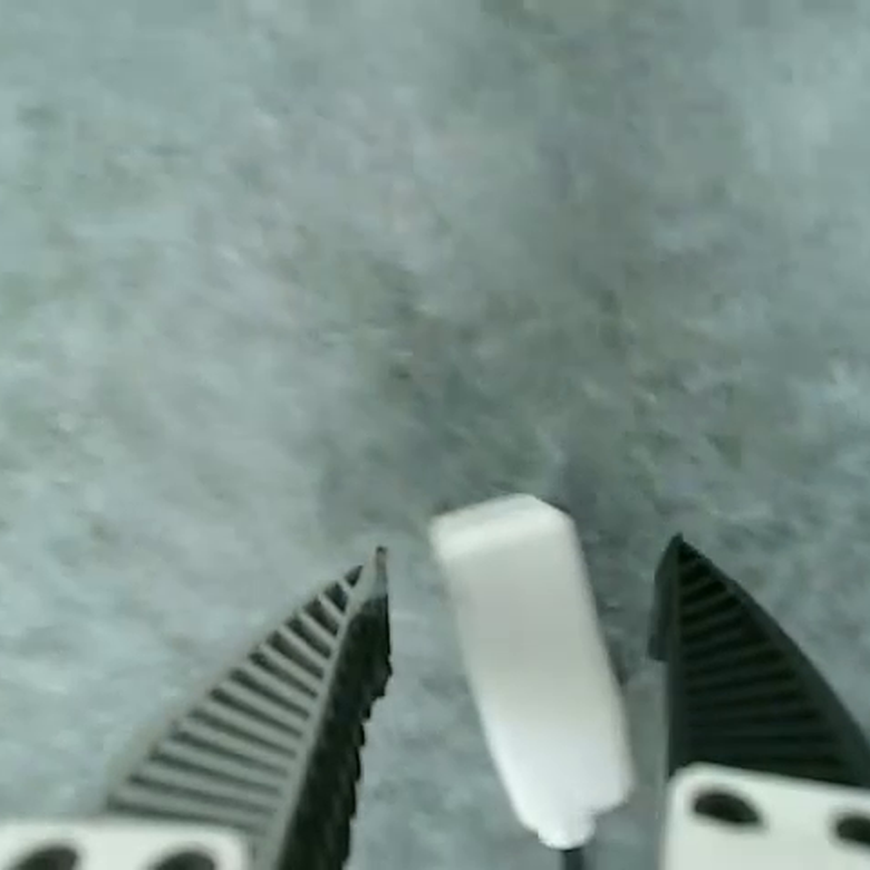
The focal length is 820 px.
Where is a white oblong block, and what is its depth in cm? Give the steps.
Pixel: (533, 671)
Endpoints: (470, 691), (608, 652)
Apparent size = √((608 - 470)² + (691 - 652)²) = 143 px
Actual size ≈ 2.3 cm
Distance = focal length × actual size / apparent size = 820 × 2.3 / 143 = 13.2 cm
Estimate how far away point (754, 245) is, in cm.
15.4
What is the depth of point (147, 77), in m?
0.163
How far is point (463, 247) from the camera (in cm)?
15.8
